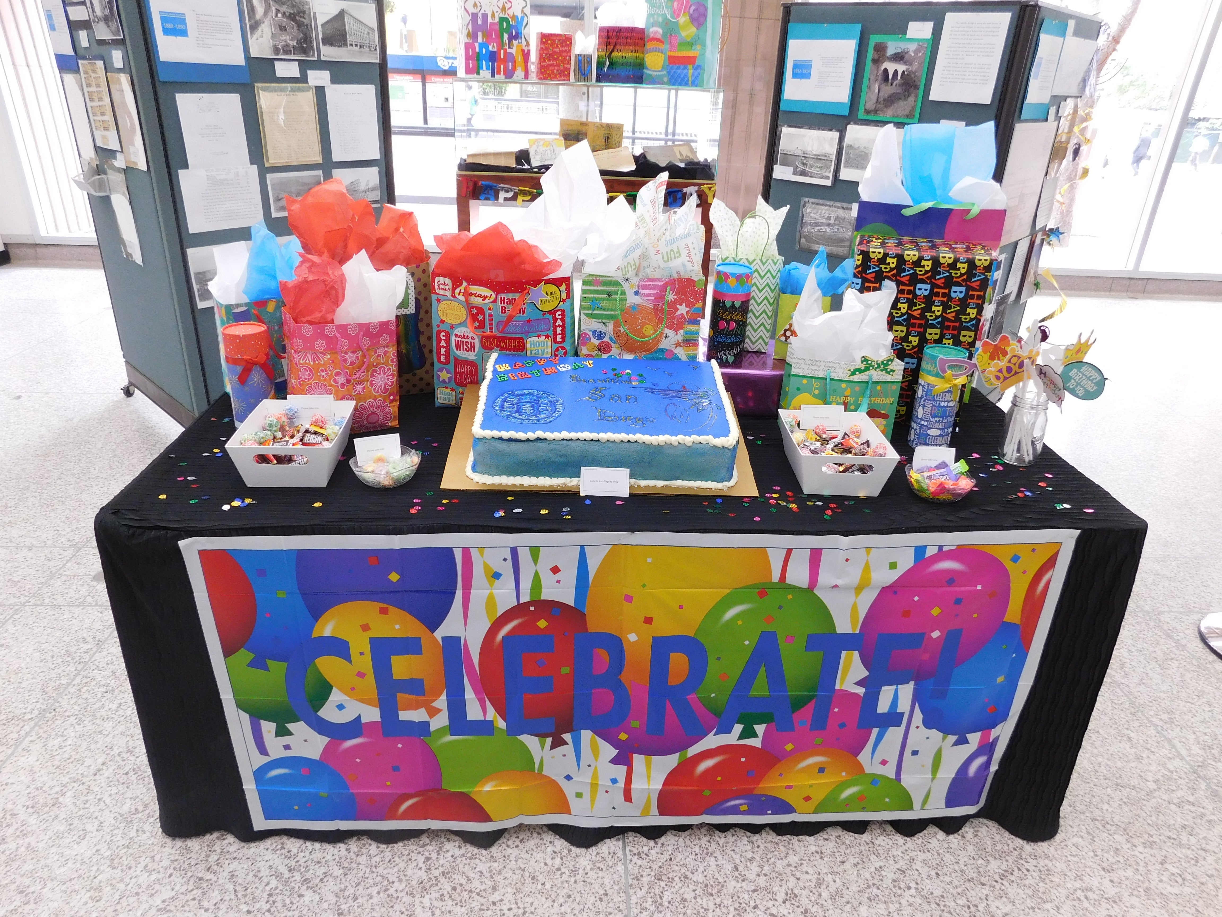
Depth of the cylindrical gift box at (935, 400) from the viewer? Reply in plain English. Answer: 1.84 m.
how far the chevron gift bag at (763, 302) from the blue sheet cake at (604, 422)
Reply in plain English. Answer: Best guess: 0.51 m.
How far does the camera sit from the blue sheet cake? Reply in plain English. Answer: 1.69 m from the camera.
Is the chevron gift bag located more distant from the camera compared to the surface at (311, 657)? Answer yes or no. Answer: yes
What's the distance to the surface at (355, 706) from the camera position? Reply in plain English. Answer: That's 1.74 m.
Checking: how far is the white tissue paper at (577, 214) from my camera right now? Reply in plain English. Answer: I'd estimate 1.92 m.
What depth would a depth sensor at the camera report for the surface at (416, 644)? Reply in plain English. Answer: Somewhere near 1.70 m.
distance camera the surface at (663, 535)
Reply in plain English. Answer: Roughly 1.63 m from the viewpoint.
